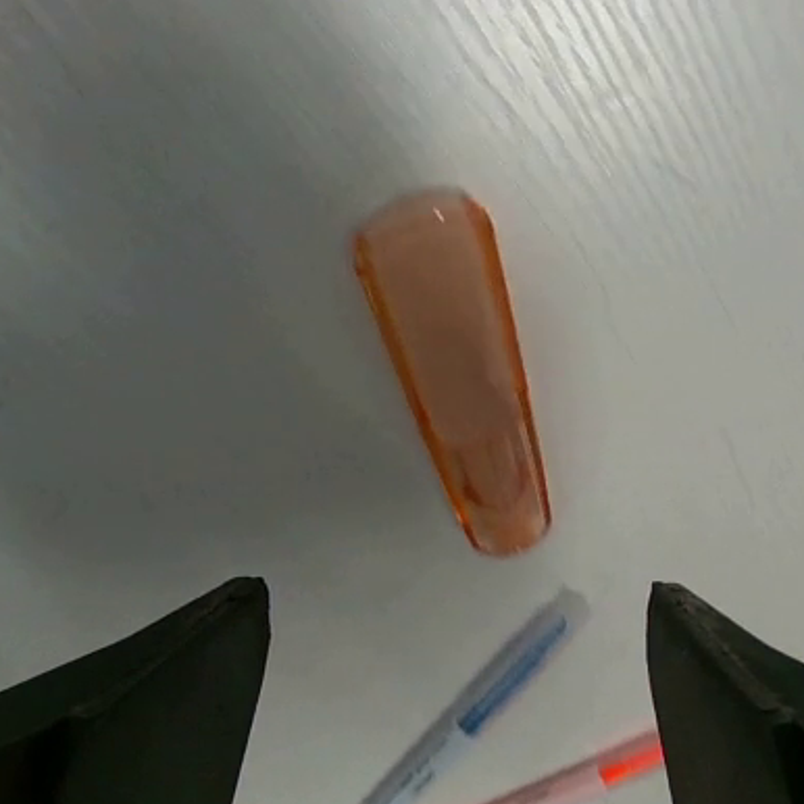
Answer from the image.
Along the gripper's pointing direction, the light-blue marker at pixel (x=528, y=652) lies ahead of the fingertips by 3.2 cm.
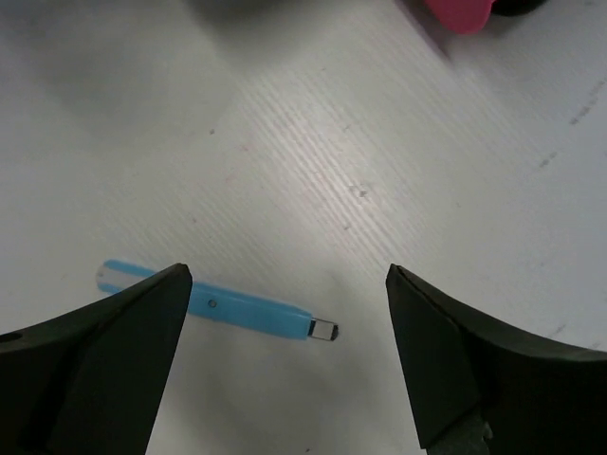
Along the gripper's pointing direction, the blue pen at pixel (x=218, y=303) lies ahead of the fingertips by 2.1 cm.
